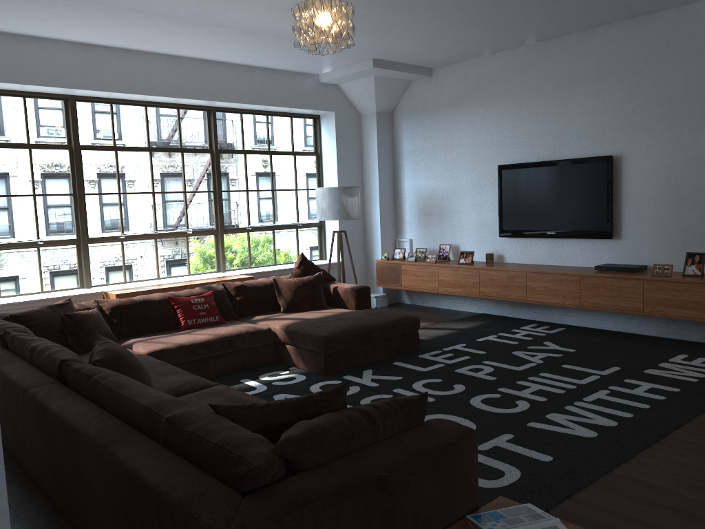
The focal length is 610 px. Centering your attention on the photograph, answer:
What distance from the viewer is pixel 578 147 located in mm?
6229

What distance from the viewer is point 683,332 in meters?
5.63

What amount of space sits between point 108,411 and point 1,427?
1363 mm

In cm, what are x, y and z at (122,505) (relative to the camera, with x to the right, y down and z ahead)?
(-77, 81, 205)

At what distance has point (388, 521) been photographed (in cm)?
190

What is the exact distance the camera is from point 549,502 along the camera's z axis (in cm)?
275

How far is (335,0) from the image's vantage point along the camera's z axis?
4118 millimetres

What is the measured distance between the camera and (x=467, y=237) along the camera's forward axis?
24.3ft

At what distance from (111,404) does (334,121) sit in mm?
5874

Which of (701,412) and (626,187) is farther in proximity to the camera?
(626,187)

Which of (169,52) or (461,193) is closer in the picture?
(169,52)

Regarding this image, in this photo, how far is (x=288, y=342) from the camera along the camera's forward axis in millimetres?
5237

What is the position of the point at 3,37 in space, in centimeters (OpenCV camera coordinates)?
(-305, -199, 535)

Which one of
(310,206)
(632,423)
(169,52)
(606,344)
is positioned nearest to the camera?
(632,423)

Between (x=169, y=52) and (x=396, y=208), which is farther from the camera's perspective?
(x=396, y=208)

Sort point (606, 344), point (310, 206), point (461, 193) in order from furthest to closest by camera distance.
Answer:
point (310, 206), point (461, 193), point (606, 344)

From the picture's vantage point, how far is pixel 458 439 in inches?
84.8

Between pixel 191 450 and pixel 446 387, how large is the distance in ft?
9.02

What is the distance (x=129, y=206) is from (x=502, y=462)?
4.87 metres

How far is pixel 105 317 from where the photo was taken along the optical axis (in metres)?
5.11

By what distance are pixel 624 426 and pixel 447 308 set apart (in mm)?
4172

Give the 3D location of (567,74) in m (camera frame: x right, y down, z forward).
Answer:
(2.20, -1.95, 6.24)

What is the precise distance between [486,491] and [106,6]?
444 cm
